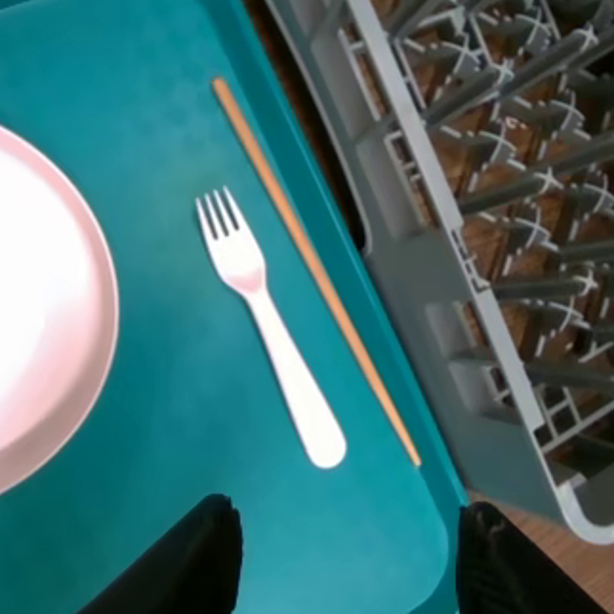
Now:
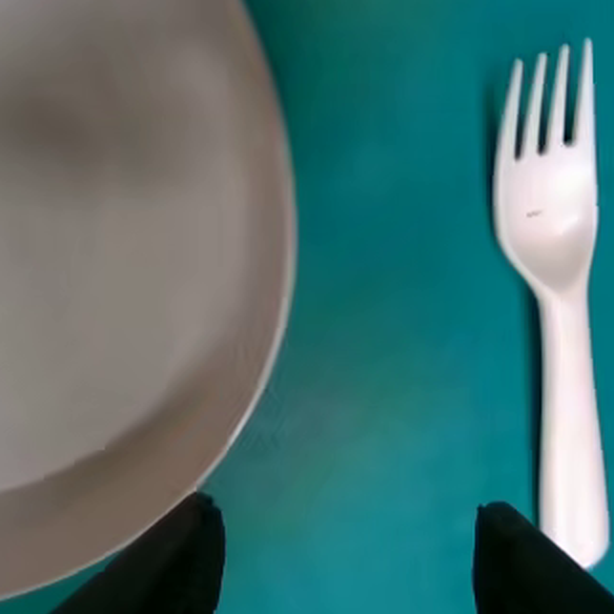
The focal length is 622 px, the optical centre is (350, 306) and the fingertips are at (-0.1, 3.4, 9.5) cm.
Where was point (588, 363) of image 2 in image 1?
[282, 326]
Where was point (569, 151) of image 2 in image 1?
[238, 232]
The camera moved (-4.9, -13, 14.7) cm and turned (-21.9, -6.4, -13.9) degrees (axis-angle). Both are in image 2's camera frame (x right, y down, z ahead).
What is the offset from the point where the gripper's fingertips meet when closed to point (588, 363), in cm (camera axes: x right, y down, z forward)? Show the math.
In image 1: (282, 326)
Lens distortion: small
Corrected for the turn = (282, 326) rotated by (21.9, 6.4, 13.9) degrees = (377, 72)
Disparity in y = 72 − 363 = -291 px
Pixels from centre = 72 − 306 = -234 px
Depth = (focal length × move down − pixels from centre × move ahead) ÷ disparity = (622 × (-13) − (-234) × 14.7) ÷ (-291) = (-8086 − (-3439.8)) ÷ (-291) = -4646.2 ÷ (-291) = 16.0 cm
Right of the camera = (x − centre x) × depth ÷ focal length = (588 − 350) × 16.0 ÷ 622 = 6.1 cm
Down from the camera = (y − centre y) × depth ÷ focal length = (363 − 306) × 16.0 ÷ 622 = 1.5 cm
Offset = (right, down, depth) − fingertips = (6.1, 1.5, 16.0) − (-0.1, 3.4, 9.5) = (6.2, -1.9, 6.5) cm
If I closed now, would that point be between the fingertips? no
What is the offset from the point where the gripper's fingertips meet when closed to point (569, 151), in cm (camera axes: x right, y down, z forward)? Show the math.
In image 1: (238, 232)
Lens distortion: small
Corrected for the turn = (238, 232) rotated by (21.9, 6.4, 13.9) degrees = (353, -50)
Disparity in x = 353 − 569 = -216 px
Pixels from centre = 353 − 350 = 3 px
Depth = (focal length × move right − pixels from centre × move ahead) ÷ disparity = (622 × (-4.9) − 3 × 14.7) ÷ (-216) = (-3047.8 − 44.1) ÷ (-216) = -3091.9 ÷ (-216) = 14.3 cm
Right of the camera = (x − centre x) × depth ÷ focal length = (569 − 350) × 14.3 ÷ 622 = 5.0 cm
Down from the camera = (y − centre y) × depth ÷ focal length = (151 − 306) × 14.3 ÷ 622 = -3.6 cm
Offset = (right, down, depth) − fingertips = (5.0, -3.6, 14.3) − (-0.1, 3.4, 9.5) = (5.1, -7.0, 4.8) cm
If I closed now, would that point be between the fingertips? no
